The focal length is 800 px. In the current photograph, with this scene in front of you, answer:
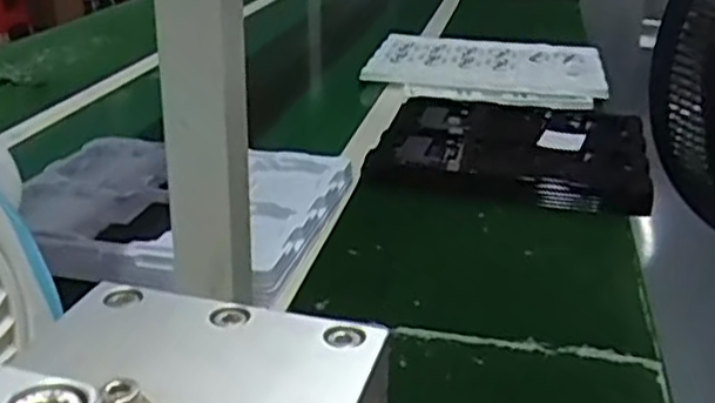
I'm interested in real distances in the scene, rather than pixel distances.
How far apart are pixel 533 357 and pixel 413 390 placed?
108 millimetres

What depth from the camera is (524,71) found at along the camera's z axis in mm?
1296

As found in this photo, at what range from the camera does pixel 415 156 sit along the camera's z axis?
0.916m

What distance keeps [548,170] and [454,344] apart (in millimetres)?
351

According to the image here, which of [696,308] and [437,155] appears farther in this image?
[437,155]

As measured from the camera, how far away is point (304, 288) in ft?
2.311

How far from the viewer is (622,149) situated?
37.60 inches

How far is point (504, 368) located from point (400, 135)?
442 mm

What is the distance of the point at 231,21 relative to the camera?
0.463m

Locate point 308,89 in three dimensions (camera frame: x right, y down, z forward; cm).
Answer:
(-14.4, -32.6, 234.7)

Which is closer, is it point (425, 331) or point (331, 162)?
point (425, 331)

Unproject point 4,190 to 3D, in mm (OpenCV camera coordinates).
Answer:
(-178, -5, 405)

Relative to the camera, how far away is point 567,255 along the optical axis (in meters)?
0.742

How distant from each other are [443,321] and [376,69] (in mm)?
695

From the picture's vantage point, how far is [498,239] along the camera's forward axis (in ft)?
2.576

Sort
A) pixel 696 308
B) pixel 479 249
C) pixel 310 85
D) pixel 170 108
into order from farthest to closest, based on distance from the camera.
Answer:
1. pixel 310 85
2. pixel 479 249
3. pixel 696 308
4. pixel 170 108

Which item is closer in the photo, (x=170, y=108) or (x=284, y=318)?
(x=284, y=318)

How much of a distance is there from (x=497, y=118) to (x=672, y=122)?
483 millimetres

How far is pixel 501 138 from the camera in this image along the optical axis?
97.8cm

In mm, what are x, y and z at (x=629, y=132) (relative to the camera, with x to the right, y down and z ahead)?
(346, -88, 1021)

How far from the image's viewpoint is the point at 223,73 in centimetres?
46.6

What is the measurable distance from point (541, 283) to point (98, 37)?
41.83 inches

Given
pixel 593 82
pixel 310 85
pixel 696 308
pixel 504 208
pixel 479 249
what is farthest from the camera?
pixel 310 85
